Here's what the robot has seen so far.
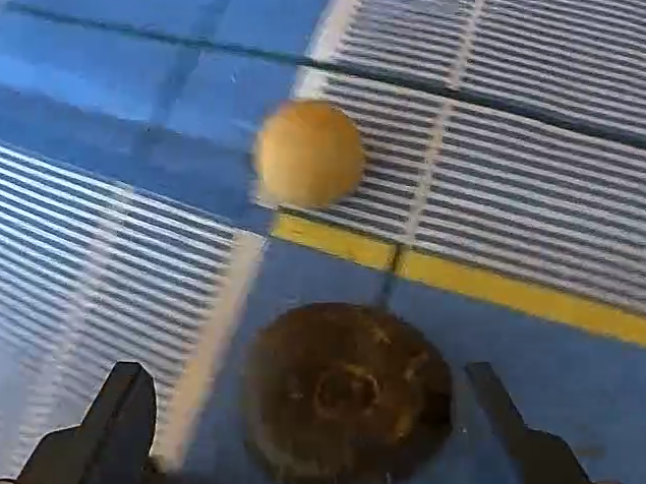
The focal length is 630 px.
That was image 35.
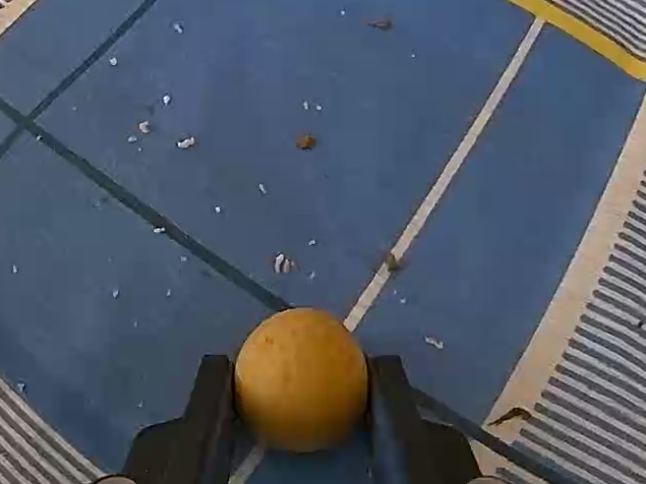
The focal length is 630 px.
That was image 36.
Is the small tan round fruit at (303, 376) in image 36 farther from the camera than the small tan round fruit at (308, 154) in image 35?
No
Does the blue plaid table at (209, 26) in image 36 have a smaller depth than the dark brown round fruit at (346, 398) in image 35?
No
